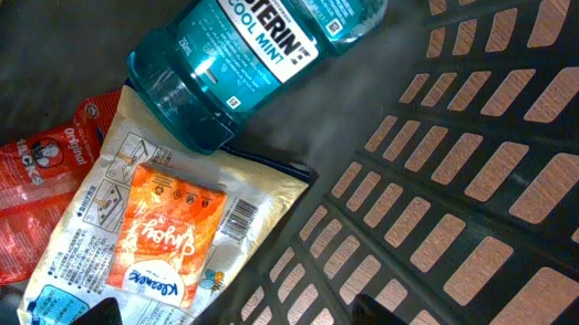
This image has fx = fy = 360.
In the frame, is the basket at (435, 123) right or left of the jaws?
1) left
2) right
2)

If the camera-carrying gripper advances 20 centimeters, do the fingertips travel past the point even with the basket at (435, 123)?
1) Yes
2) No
1)

